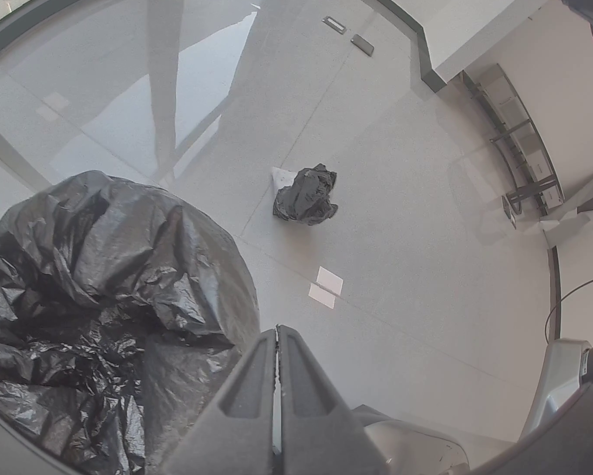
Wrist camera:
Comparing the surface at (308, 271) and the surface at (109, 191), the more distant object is the surface at (308, 271).
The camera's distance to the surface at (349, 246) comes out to 20.6 inches.
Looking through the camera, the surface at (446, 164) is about 34.7 inches away.
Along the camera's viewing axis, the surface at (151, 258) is 4.4 inches out.
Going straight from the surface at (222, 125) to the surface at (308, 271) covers 14.2 inches.
